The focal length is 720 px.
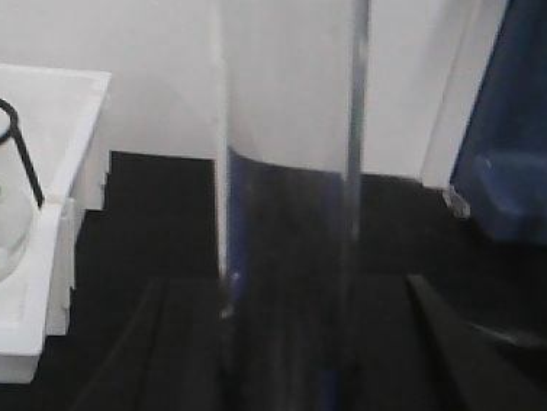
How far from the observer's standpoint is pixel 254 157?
8.9cm

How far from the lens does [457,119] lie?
25.36 inches

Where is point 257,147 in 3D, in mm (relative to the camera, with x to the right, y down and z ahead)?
(-2, -7, 89)

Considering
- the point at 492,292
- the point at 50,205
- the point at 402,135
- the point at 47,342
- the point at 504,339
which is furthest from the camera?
the point at 402,135

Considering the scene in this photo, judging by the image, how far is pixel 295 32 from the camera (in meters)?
0.09

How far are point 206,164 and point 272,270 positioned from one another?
588 mm

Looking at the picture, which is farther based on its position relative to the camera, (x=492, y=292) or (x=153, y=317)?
(x=492, y=292)

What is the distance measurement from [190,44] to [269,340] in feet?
1.78

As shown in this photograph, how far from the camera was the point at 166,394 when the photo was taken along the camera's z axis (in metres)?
0.09

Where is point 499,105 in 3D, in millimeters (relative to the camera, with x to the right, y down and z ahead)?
(196, -86, 616)

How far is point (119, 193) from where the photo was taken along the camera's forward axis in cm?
61.8

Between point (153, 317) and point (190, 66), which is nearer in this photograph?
point (153, 317)

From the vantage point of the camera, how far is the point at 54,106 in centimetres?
56.4

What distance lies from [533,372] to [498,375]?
1.606ft

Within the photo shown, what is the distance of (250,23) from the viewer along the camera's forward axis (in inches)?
3.44

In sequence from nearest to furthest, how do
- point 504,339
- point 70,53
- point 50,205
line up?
point 50,205 → point 504,339 → point 70,53

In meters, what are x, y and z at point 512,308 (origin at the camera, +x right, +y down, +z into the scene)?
(0.183, 0.079, 0.561)

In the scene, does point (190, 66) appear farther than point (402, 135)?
No

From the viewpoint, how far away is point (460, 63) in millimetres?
616

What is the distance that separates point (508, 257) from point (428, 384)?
55.0 centimetres

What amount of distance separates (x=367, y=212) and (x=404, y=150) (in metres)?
0.08

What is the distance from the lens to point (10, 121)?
45.5cm
